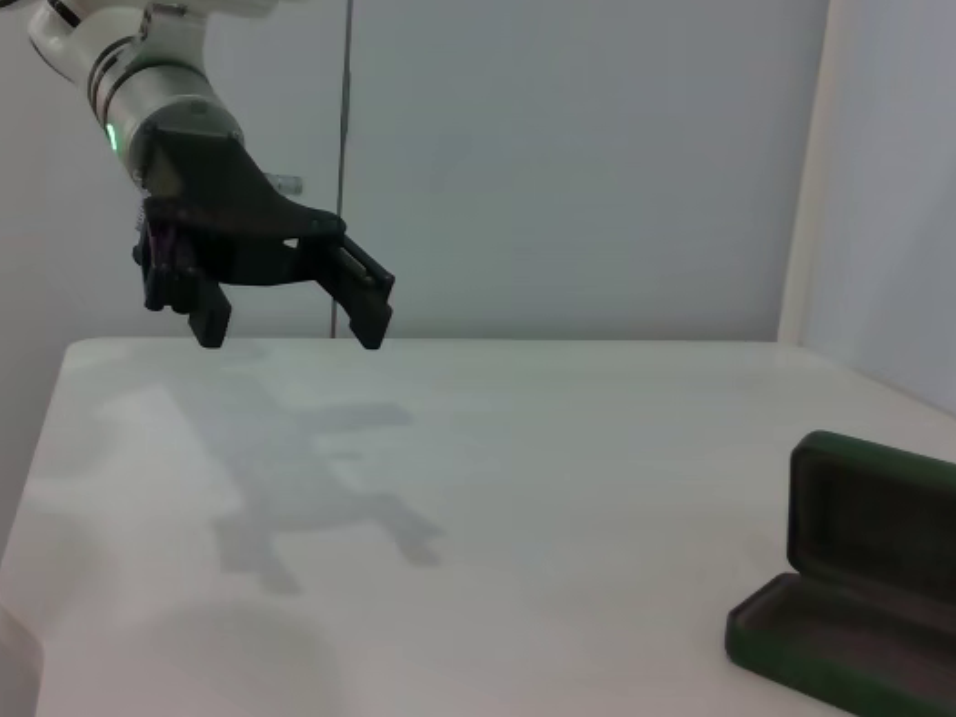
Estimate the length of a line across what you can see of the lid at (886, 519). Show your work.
Actual size ≈ 5.8 cm
Edge pixels: (874, 587), (900, 451)
Size in the image = √((900 - 874)² + (587 - 451)²) = 138 px
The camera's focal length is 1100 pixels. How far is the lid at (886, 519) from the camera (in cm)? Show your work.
Distance from the camera = focal length × actual size / size in the image = 1100 × 5.8 / 138 = 46.2 cm
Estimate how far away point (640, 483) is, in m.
0.614
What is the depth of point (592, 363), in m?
0.834
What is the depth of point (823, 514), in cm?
47.5
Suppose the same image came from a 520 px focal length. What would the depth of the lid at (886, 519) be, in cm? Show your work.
Distance from the camera = focal length × actual size / size in the image = 520 × 5.8 / 138 = 21.9 cm
